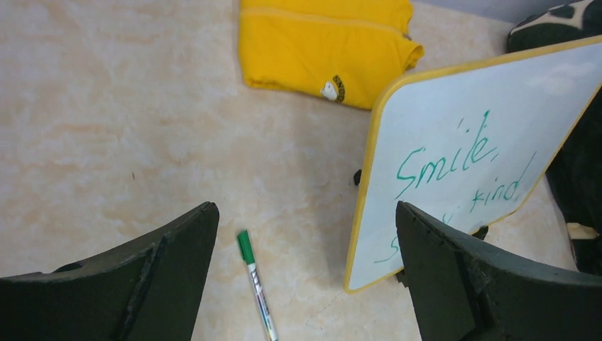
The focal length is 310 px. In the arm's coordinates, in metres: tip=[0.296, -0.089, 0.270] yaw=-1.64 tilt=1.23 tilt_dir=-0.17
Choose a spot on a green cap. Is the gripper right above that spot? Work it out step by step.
Green cap: pixel (243, 236)
Going straight down, the gripper lands at: (249, 252)
Error right in the picture ≈ -0.008 m
Error up in the picture ≈ 0.019 m
Picture right, in the arm's axes = (cos(yaw), sin(yaw)) = (cos(-1.64), sin(-1.64)) = (-0.069, -0.998)
Picture up, in the arm's axes = (-sin(yaw), cos(yaw)) = (0.998, -0.069)
Move = error right * picture right + error up * picture up = -0.008 * (-0.069, -0.998) + 0.019 * (0.998, -0.069) = (0.020, 0.007) m
Goal = tip + move = (0.296, -0.089) + (0.020, 0.007) = (0.316, -0.082) m
Distance to move = sqrt(0.020^2 + 0.007^2) = 0.021 m
Lined up (within 0.02 m)? 0.021 >= 0.02, so no
